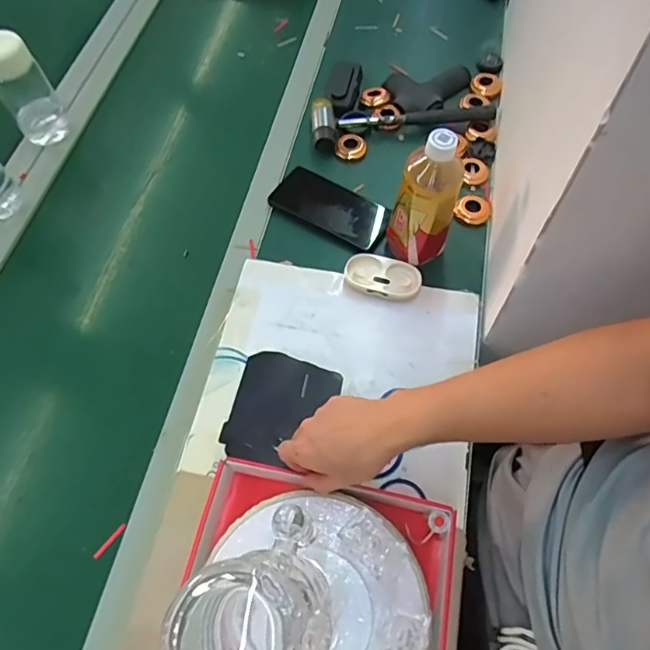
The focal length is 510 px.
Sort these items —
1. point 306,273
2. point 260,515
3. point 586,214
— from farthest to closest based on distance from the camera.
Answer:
1. point 306,273
2. point 260,515
3. point 586,214

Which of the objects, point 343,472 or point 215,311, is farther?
point 215,311

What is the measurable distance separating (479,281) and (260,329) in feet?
0.928

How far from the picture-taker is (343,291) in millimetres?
651

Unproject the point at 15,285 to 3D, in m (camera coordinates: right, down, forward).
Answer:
(-0.493, -0.062, 0.819)

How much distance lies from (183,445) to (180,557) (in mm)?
116

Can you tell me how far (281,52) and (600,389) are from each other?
2.622ft

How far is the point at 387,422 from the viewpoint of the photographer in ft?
1.401

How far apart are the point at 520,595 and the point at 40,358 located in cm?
79.0

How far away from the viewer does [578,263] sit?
17.45 inches

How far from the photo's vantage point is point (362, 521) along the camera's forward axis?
0.442 m

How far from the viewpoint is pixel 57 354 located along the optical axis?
0.887 m

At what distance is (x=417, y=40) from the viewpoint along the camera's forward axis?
0.896 meters

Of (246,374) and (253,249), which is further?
(253,249)

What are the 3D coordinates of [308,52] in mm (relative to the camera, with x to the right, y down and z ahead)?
(-29, -477, 901)

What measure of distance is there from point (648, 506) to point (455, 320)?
1.036 feet

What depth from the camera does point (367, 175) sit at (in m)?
0.753

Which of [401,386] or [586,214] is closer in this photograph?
[586,214]

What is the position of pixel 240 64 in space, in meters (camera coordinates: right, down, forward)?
(-0.145, -0.446, 0.883)

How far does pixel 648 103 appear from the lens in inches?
12.35

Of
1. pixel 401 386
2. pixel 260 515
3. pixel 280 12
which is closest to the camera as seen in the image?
pixel 260 515

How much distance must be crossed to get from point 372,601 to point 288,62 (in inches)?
32.65

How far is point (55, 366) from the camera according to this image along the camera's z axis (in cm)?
88.2
